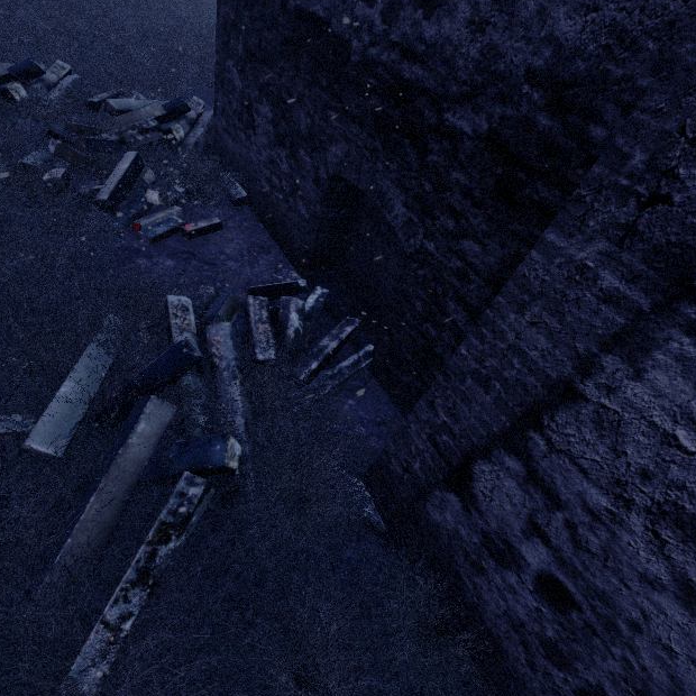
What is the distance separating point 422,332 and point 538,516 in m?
1.73

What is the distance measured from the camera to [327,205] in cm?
384

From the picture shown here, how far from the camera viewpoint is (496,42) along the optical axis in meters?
2.02

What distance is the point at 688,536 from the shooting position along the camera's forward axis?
3.67 feet

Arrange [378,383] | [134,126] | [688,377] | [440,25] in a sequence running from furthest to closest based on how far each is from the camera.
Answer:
[134,126] > [378,383] > [440,25] > [688,377]

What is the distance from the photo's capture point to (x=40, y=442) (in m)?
2.01

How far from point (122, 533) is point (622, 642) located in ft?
7.69

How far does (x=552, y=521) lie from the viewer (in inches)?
58.8

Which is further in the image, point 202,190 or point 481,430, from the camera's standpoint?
point 202,190

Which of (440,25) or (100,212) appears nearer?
(440,25)

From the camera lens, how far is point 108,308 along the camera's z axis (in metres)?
2.98

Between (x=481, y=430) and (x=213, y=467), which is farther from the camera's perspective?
(x=213, y=467)

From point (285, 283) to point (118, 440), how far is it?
7.85 feet

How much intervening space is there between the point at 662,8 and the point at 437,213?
4.52ft

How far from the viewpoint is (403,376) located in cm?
337

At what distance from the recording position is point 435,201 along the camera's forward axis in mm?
2619

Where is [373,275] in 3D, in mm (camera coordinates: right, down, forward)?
(282, -802, 3994)

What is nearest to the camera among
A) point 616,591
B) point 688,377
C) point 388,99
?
point 688,377

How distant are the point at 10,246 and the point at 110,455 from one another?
2.37 metres

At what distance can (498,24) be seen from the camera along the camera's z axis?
1.99 m

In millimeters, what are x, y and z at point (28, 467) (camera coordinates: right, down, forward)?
(-1747, 655, 1959)

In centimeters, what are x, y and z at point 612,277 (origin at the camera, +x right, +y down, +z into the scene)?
(85, -23, 116)

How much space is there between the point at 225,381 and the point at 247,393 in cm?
19
